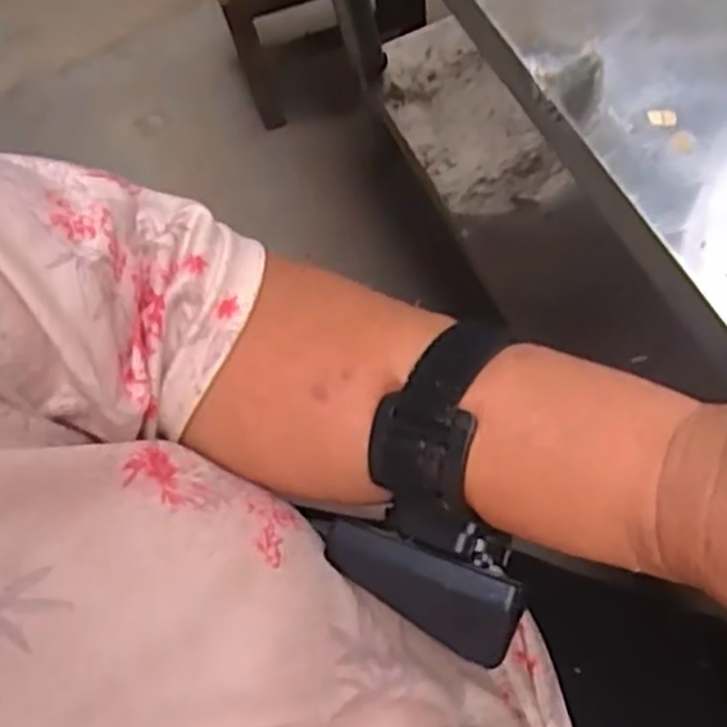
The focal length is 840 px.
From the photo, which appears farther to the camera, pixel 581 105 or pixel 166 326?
pixel 581 105

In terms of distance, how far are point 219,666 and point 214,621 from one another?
13mm

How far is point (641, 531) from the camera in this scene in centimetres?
24.7

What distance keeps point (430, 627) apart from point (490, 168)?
2.787 feet

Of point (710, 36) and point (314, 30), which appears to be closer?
point (710, 36)

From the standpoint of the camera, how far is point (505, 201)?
3.400ft

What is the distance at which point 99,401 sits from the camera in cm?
27.8

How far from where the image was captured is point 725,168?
0.297 metres

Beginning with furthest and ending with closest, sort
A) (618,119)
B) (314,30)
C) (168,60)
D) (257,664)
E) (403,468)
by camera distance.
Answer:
(168,60) > (314,30) > (618,119) > (403,468) > (257,664)

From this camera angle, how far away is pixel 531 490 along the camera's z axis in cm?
25.6

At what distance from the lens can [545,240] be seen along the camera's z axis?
1015 mm

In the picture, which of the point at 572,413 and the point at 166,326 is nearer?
the point at 572,413

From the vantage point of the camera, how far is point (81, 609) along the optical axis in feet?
0.756

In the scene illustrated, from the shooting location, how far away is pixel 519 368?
274mm

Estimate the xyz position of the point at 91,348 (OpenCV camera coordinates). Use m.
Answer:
(-0.084, -0.005, 0.274)

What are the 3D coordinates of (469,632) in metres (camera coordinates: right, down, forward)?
(0.037, 0.090, 0.285)

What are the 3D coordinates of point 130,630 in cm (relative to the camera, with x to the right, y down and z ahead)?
(-6.0, 7.0, 23.2)

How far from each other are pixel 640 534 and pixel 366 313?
116 millimetres

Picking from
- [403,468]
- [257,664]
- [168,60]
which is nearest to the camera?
[257,664]

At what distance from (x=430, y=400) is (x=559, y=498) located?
0.169 feet

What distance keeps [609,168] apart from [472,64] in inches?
36.14

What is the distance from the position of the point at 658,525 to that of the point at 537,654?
24.1 centimetres

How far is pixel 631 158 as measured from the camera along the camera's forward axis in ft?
1.012
